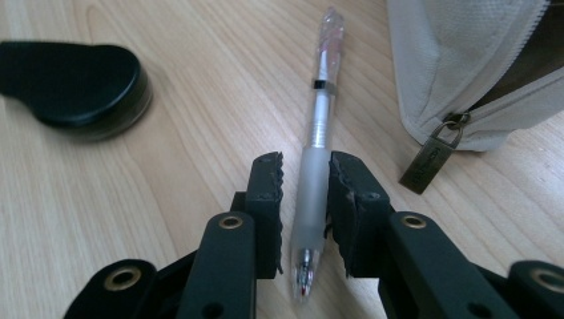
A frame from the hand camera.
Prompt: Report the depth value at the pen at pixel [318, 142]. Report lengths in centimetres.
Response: approx. 9.8 centimetres

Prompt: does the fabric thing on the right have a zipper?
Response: Yes, it has a zipper with a dark pull tab.

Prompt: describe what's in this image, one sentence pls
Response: A black gripper has its jaws on either side of a clear and white pen on a light wood surface, with a rounded black object on the left and a pale zippered fabric pouch on the right.

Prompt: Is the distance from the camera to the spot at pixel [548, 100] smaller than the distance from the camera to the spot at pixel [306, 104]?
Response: yes

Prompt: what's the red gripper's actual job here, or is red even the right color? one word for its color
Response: Black

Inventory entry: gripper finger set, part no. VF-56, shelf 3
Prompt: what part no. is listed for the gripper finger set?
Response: The listed part number is VF-56.

